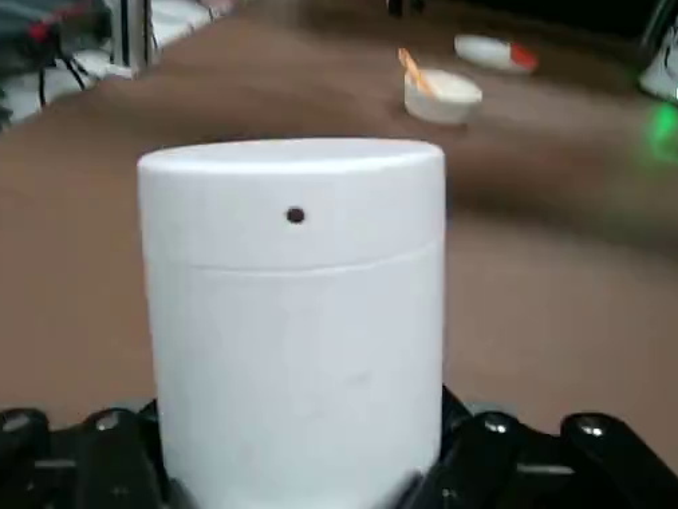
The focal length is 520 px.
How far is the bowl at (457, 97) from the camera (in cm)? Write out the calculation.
Real size ≈ 11.6 cm
Edge pixels: (405, 97), (481, 97)
Size in the image = 481 - 405 = 76 px
Distance = focal length * real size / size in the image = 520 * 11.6 / 76 = 79.4 cm
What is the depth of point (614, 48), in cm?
150.0
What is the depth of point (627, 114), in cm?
98.2
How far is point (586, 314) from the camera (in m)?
0.453
